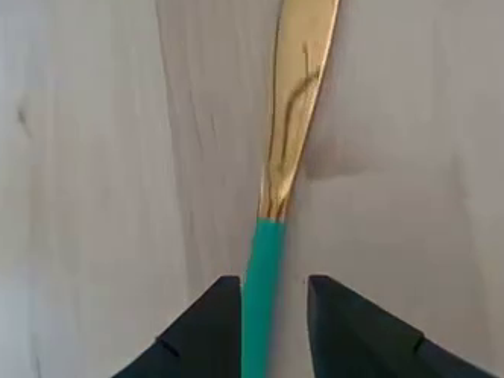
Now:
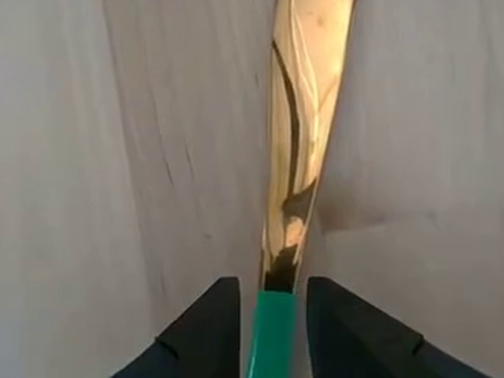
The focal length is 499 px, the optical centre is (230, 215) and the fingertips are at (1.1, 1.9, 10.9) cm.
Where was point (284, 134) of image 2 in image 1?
[283, 107]
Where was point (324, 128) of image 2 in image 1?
[311, 102]
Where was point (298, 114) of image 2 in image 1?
[290, 90]
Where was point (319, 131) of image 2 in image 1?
[307, 104]
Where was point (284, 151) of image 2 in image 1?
[282, 119]
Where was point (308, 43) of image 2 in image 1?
[303, 36]
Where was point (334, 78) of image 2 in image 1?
[319, 67]
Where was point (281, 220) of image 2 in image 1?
[277, 178]
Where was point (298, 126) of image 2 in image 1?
[290, 100]
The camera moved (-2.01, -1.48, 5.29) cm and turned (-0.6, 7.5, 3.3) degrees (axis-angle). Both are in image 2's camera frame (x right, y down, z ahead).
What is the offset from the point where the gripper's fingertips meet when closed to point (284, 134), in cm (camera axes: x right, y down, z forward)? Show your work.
Same point in image 1: (283, 107)
Lens distortion: small
With the camera's turn undone = (283, 107) rotated by (0.6, -7.5, -3.3) degrees = (211, 101)
Parallax in x = 211 − 284 = -73 px
Pixels from centre = 211 − 230 = -19 px
Depth = (focal length × move right − pixels from centre × move ahead) / parallax = (499 × (-2.01) − (-19) × 5.29) / (-73) = (-1002.99 − (-100.51)) / (-73) = -902.48 / (-73) = 12.4 cm
Right of the camera = (x − centre x) × depth / focal length = (284 − 230) × 12.4 / 499 = 1.3 cm
Down from the camera = (y − centre y) × depth / focal length = (134 − 215) × 12.4 / 499 = -2.0 cm
Offset = (right, down, depth) − fingertips = (1.3, -2.0, 12.4) − (1.1, 1.9, 10.9) = (0.2, -3.9, 1.5) cm
Is that point where the fingertips would close? no
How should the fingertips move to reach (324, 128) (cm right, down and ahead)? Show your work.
Same point in image 1: (311, 102)
Lens distortion: small
With the camera's turn undone = (311, 102) rotated by (0.6, -7.5, -3.3) degrees = (238, 95)
Parallax in x = 238 − 324 = -86 px
Pixels from centre = 238 − 230 = 8 px
Depth = (focal length × move right − pixels from centre × move ahead) / parallax = (499 × (-2.01) − 8 × 5.29) / (-86) = (-1002.99 − 42.32) / (-86) = -1045.31 / (-86) = 12.2 cm
Right of the camera = (x − centre x) × depth / focal length = (324 − 230) × 12.2 / 499 = 2.3 cm
Down from the camera = (y − centre y) × depth / focal length = (128 − 215) × 12.2 / 499 = -2.1 cm
Offset = (right, down, depth) − fingertips = (2.3, -2.1, 12.2) − (1.1, 1.9, 10.9) = (1.2, -4.0, 1.3) cm
Is that point where the fingertips would close? no
